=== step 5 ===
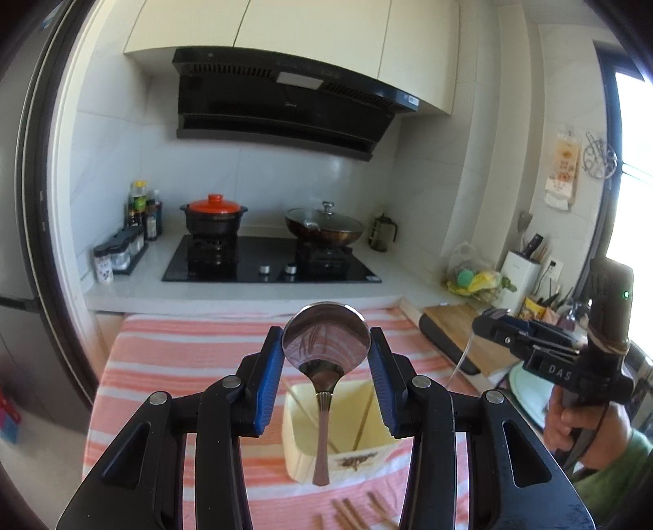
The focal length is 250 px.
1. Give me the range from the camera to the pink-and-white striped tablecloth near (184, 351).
19.5 in
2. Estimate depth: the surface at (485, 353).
22.1 in
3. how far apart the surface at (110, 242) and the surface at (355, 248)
41.3 in
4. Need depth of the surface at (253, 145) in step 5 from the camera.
39.2 in
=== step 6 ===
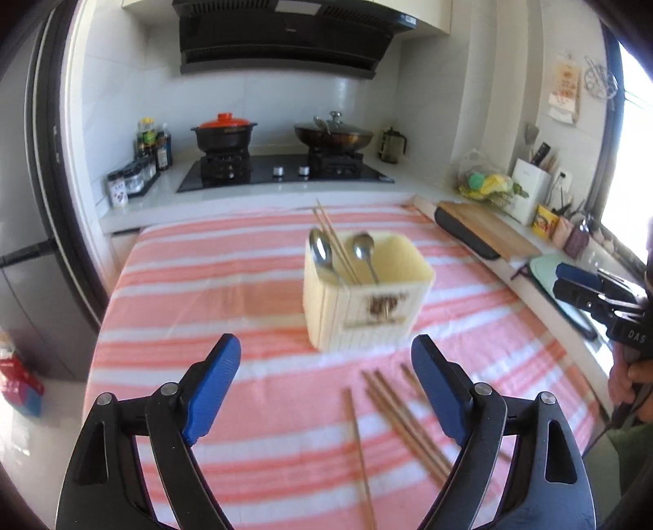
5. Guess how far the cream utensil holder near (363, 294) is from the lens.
11.3 in
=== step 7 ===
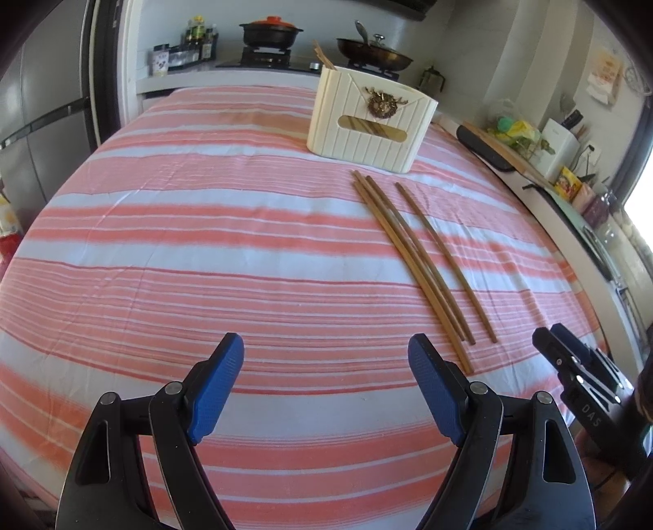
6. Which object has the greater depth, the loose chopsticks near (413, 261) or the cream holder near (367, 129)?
the cream holder
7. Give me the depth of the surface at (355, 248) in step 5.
48.4 in
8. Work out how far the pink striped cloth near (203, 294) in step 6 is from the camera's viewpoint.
16.1 in
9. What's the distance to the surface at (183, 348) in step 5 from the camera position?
19.8 in
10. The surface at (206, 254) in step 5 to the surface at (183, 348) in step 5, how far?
15.3 in
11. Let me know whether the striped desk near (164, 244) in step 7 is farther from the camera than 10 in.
no
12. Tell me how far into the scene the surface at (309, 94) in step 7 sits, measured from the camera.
23.3 in
